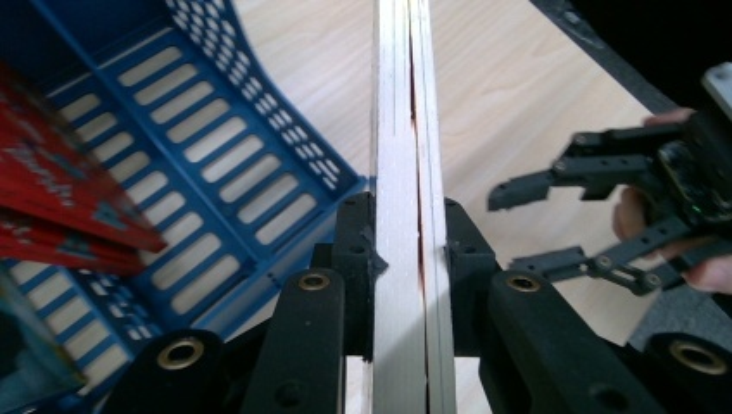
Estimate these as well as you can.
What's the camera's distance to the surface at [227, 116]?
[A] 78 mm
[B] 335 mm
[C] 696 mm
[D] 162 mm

[B] 335 mm

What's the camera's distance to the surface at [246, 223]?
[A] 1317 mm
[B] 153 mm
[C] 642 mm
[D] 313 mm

[D] 313 mm

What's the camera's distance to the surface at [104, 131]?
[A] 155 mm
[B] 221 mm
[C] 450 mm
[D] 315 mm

[D] 315 mm

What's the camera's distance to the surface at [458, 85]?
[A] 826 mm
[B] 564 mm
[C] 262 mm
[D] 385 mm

[D] 385 mm

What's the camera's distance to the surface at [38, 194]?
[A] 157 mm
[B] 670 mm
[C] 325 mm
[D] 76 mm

[A] 157 mm

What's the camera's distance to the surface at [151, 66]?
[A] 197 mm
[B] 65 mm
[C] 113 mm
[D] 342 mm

[D] 342 mm

